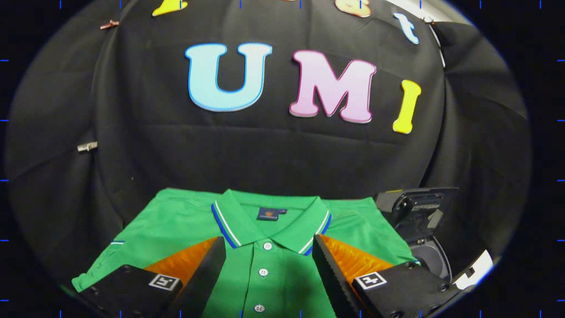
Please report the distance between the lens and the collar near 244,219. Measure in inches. Roughly 8.2 in
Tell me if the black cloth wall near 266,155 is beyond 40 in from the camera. No
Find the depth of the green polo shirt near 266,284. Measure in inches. Roughly 4.9 in
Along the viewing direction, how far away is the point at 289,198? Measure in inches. Roughly 10.2 in
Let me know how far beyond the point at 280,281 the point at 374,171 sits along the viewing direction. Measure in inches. Roughly 27.5 in
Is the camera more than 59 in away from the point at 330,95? No
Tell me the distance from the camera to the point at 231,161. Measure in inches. Roughly 29.1 in
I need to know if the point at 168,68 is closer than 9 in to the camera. No
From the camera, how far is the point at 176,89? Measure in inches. Roughly 23.1 in
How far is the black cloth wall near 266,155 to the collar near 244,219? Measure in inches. Roughly 21.7 in
